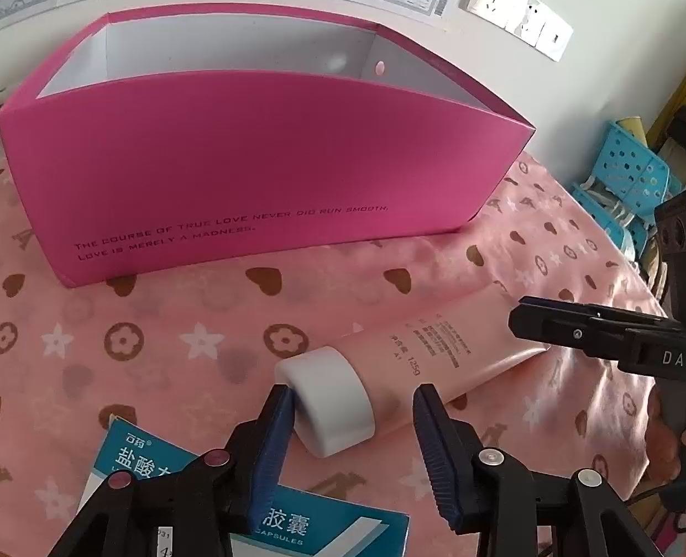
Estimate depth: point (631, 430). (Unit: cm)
Point (631, 430) lies at roughly 17.0cm from the camera.
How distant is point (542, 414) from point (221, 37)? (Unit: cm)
A straight line from point (221, 37) to point (542, 414) would be 40.8cm long.
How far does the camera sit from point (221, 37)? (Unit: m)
The range from the camera to point (221, 37) is 0.260m.
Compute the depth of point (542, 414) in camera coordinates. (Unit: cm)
From where the picture was taken, point (542, 414) is about 16.0cm away.
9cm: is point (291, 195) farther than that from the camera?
Yep.
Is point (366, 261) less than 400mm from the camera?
Yep.
